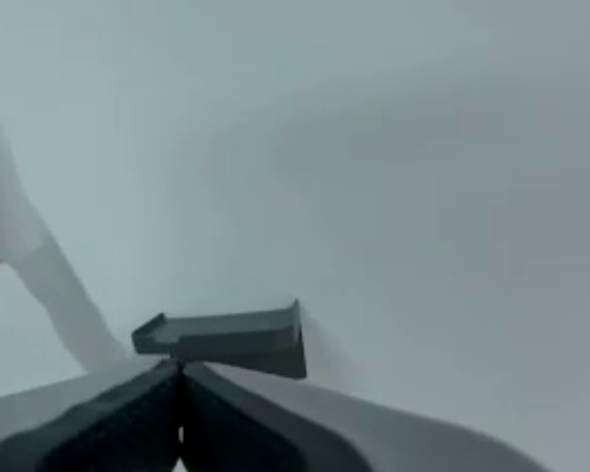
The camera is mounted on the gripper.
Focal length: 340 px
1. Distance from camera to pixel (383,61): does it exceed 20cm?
Yep.
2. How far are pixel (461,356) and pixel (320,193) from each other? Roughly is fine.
25cm.
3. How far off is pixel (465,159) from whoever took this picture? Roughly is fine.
39cm.
